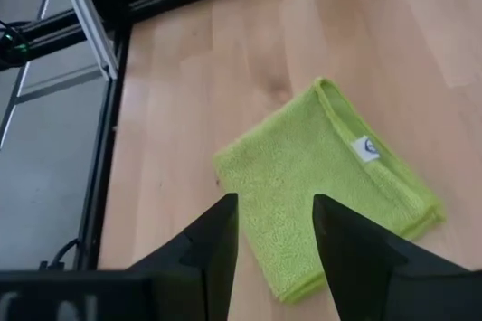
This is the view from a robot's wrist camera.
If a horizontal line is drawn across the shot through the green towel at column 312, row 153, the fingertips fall below it.
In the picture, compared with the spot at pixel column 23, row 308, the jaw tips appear higher.
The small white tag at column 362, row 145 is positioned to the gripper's right.
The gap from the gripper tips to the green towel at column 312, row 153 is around 20 cm.
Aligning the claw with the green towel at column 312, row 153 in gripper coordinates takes 5 cm to the right and 4 cm down.
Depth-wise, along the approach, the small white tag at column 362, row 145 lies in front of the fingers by 16 cm.
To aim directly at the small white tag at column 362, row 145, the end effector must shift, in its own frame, down.
